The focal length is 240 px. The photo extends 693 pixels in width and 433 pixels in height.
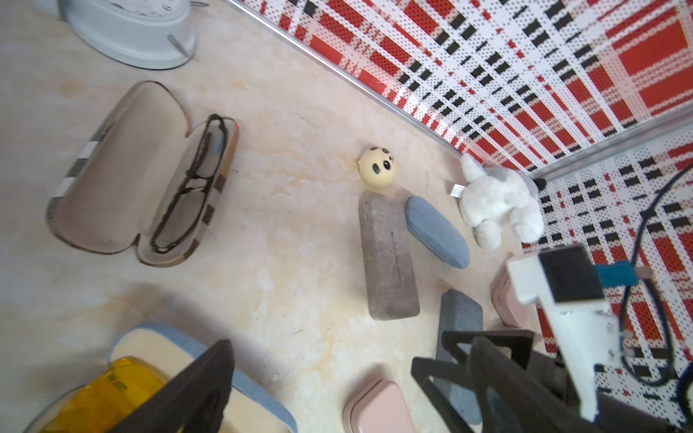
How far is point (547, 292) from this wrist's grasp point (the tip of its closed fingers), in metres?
0.14

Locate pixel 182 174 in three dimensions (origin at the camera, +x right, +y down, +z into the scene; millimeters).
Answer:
(-177, -39, 258)

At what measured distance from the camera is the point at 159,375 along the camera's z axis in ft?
0.64

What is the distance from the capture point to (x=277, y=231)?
299mm

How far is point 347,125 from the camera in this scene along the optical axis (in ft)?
1.42

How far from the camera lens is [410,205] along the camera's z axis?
16.07 inches

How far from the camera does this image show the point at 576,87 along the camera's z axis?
1.651 feet

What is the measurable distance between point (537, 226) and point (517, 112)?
278 mm

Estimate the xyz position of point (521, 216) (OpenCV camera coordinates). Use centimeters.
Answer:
(32.6, 0.5, 46.3)

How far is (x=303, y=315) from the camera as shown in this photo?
0.28 meters

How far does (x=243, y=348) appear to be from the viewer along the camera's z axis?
0.24 meters

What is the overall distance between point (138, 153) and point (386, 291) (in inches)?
12.00

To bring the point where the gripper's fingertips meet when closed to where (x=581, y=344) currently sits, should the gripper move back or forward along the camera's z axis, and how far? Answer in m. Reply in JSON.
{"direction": "forward", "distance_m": 0.053}

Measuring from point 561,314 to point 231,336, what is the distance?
0.27 m

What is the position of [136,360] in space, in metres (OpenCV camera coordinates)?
(-0.163, 0.105, 0.186)

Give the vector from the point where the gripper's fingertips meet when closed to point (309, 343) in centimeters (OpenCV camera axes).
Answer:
(-4.6, 8.8, 18.2)

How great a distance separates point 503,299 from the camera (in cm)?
47.8

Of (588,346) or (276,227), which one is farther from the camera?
(276,227)

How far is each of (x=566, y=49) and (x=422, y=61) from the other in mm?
254

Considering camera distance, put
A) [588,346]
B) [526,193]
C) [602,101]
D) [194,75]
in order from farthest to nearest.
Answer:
[602,101] > [526,193] > [194,75] > [588,346]

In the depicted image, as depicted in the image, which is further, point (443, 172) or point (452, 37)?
point (443, 172)

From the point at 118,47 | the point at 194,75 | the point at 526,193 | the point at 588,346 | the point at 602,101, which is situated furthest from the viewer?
the point at 602,101

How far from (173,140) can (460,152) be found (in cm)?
65.2

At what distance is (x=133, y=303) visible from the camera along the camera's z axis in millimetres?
210

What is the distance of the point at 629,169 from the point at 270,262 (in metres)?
0.82

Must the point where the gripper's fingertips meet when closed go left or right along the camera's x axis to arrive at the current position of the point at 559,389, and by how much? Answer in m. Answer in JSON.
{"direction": "right", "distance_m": 0.136}

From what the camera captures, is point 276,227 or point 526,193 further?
point 526,193
